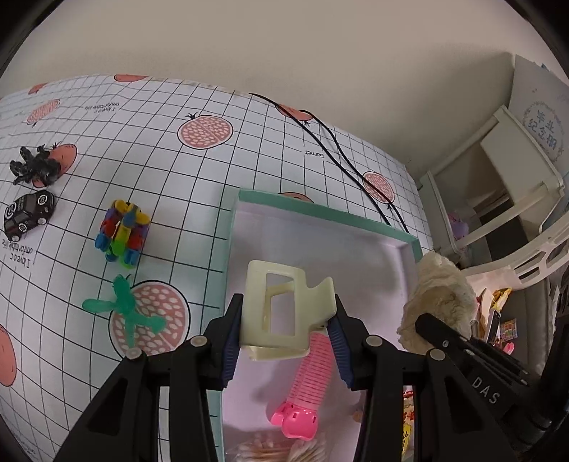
[request] How far away from the viewer does point (213,148) sit? (Unit: centimetres)
[reply] 22.8 cm
[request] Point (314,258) — depth? (Unit: centimetres)
[reply] 20.9 cm
[request] Give the depth of point (269,410) relative to the camera. (Unit: centimetres)
[reply] 13.0 cm
